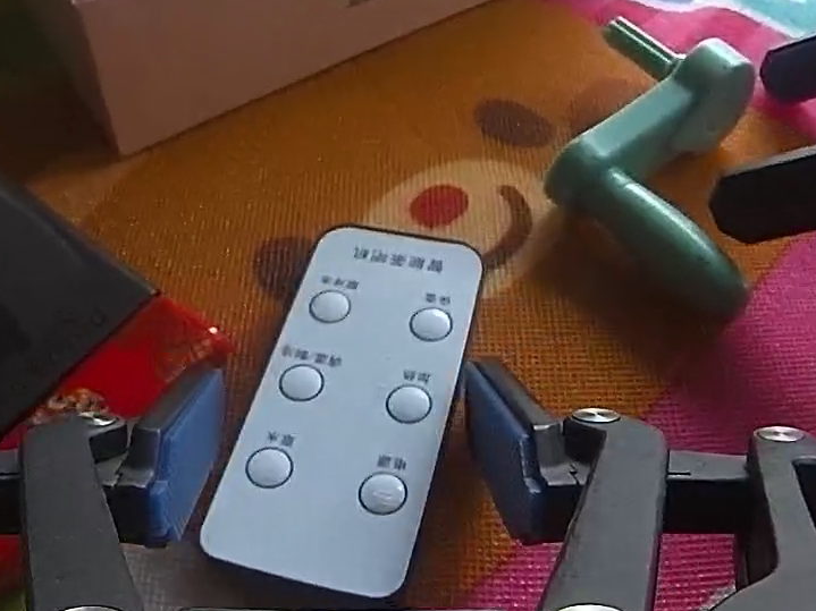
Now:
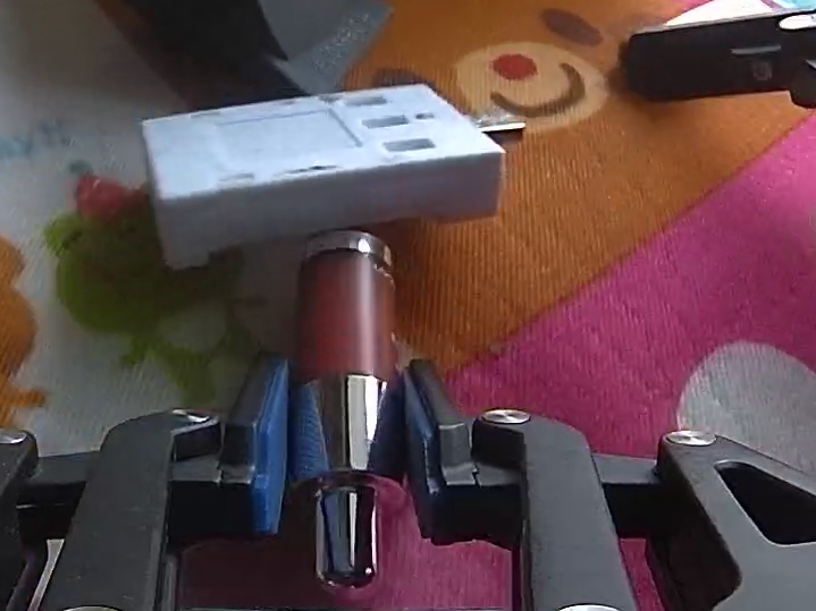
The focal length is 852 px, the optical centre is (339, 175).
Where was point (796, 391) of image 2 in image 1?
out of view
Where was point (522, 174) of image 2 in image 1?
hidden
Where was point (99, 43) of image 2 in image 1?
out of view
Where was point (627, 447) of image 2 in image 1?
out of view
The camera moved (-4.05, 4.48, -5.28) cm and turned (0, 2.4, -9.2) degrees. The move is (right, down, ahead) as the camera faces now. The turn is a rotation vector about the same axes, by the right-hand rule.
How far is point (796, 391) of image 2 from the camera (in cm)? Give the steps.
Match in image 1: out of view, so can't triangulate
Depth by eye: about 17.7 cm
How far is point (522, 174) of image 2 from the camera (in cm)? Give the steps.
Match in image 1: hidden, so can't triangulate
Depth by eye: about 22.6 cm
